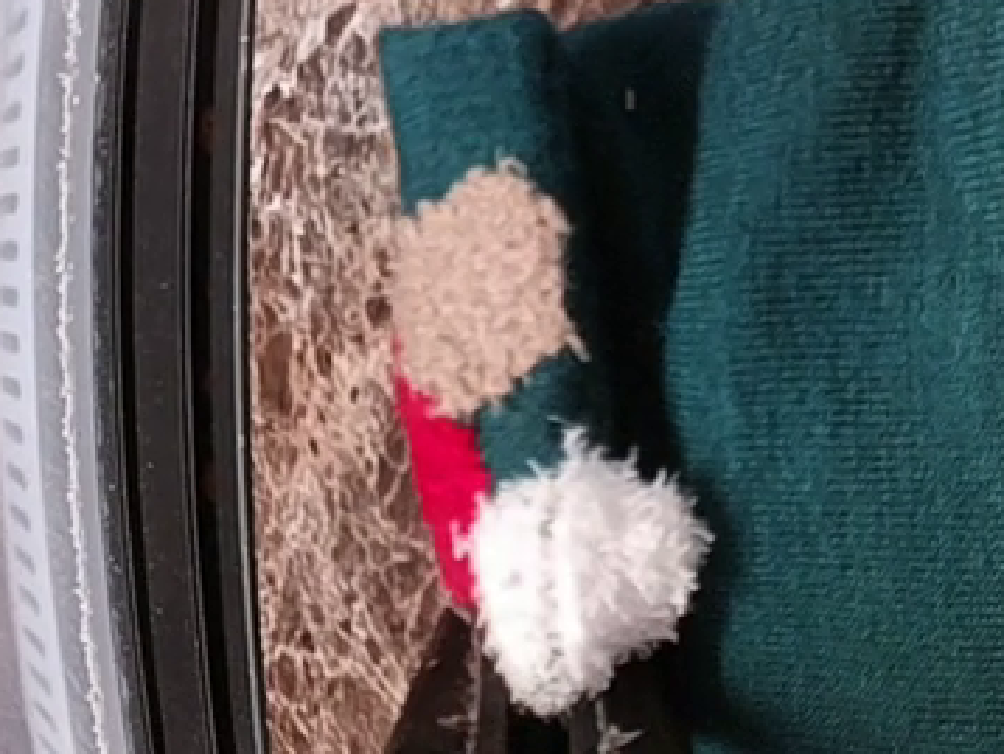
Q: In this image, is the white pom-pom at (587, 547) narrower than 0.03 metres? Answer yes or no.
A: Yes.
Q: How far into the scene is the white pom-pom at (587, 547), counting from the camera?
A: 0.070 metres.
